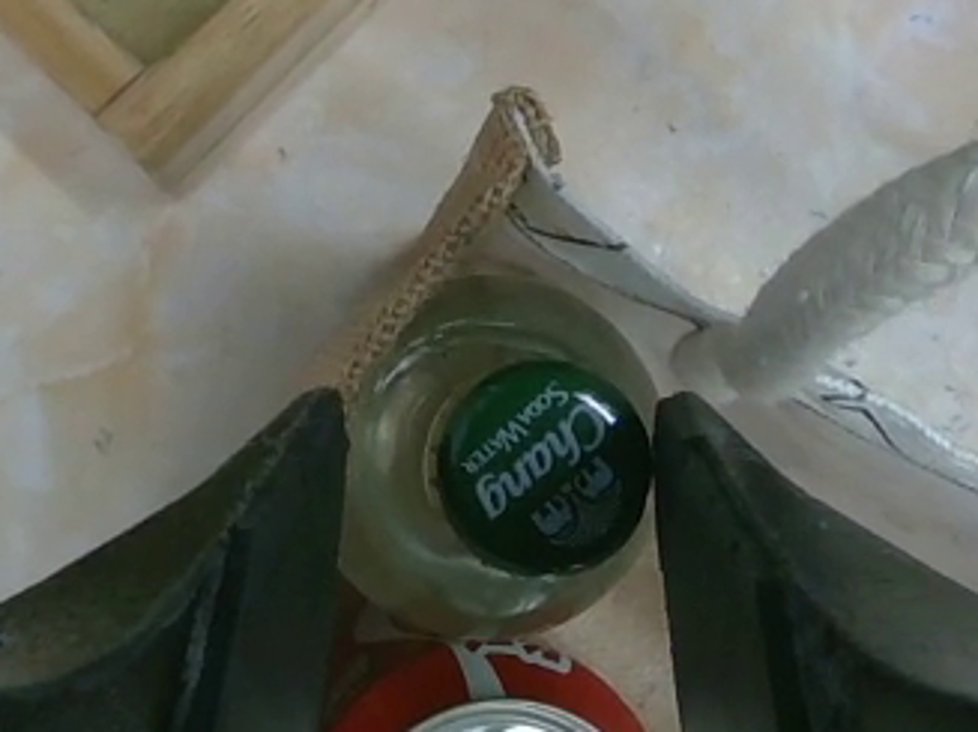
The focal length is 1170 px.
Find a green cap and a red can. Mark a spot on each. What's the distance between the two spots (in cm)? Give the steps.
Green cap: pixel (542, 449), depth ≈ 14.0 cm
Red can: pixel (408, 682), depth ≈ 19.8 cm
Offset in the image plane ≈ 5.2 cm
Depth offset = 19.8 − 14.0 = 5.8 cm
Straight-line distance = √(offset in the image plane² + depth offset²) = √(5.2² + 5.8²) = 7.8 cm
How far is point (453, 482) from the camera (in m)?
0.14
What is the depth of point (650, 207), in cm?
32.3
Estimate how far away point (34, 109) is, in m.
0.30
